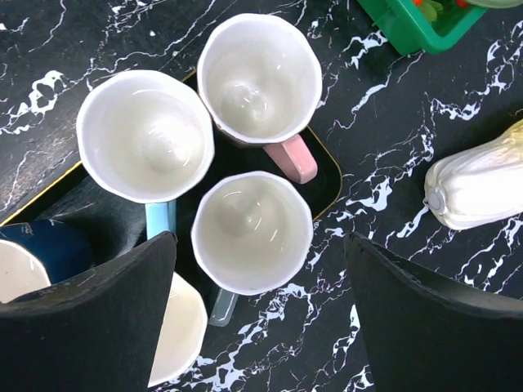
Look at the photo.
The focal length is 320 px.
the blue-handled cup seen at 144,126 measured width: 3.2 inches
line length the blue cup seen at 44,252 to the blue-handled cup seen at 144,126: 4.1 inches
